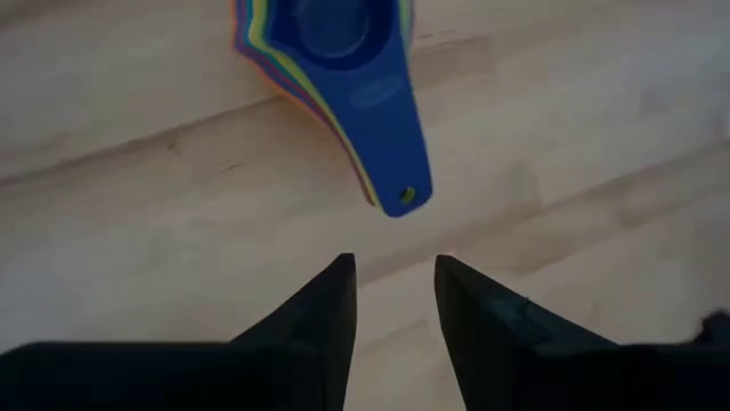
Quick one: the spot at (451,45) nearer the lens than the spot at (667,118)?
Yes.
Estimate the camera's range to the spot at (439,270). I need it in inches. Digits only.
4.0
The spot at (246,153) further away than the spot at (585,57)?
No.
What's the distance to the spot at (253,130) from the camera position? I need it in inches. Digits only.
8.7
22 inches: is the spot at (294,136) farther than that from the camera?
No.
